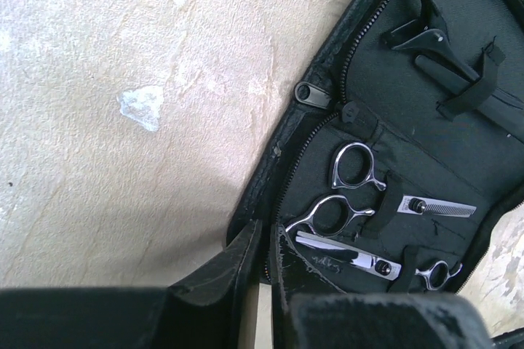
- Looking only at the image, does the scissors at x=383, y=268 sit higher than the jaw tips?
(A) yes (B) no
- (B)
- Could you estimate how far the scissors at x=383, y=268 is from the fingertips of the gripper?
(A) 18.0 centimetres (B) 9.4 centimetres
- (B)
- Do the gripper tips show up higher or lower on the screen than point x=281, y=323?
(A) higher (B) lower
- (A)
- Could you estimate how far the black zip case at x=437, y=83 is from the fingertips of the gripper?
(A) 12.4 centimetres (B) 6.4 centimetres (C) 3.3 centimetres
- (A)
